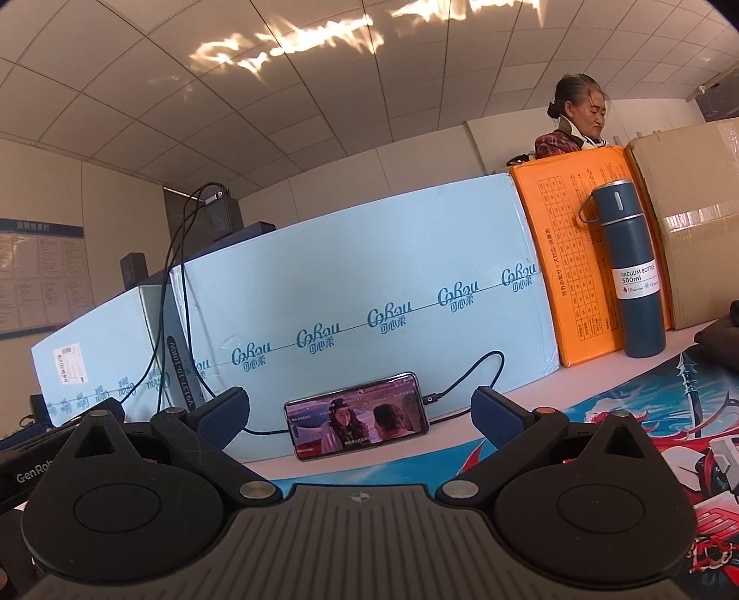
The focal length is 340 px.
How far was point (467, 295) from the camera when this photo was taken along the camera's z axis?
0.409 meters

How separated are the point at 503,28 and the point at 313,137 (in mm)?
2258

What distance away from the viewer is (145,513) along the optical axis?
1.67 inches

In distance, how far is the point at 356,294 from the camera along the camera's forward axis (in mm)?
411

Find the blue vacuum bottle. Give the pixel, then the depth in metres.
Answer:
(633, 272), 0.322 metres

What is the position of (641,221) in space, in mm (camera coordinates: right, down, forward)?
(352, -106, 309)

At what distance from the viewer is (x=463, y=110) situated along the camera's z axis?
3.431 metres

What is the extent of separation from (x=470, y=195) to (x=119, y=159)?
321.1 cm

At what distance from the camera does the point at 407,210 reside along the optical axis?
1.346ft

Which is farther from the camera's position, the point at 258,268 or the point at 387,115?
the point at 387,115

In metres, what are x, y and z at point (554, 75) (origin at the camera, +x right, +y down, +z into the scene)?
(2.189, -2.572, 2.702)

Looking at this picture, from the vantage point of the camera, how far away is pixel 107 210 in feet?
7.675

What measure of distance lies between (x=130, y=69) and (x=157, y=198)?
1828mm

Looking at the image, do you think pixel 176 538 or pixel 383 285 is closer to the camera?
pixel 176 538

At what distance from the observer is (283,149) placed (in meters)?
3.422

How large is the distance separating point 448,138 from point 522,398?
4223 millimetres

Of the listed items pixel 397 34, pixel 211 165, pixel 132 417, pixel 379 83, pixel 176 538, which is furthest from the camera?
pixel 211 165

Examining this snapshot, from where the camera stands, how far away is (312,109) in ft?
9.195
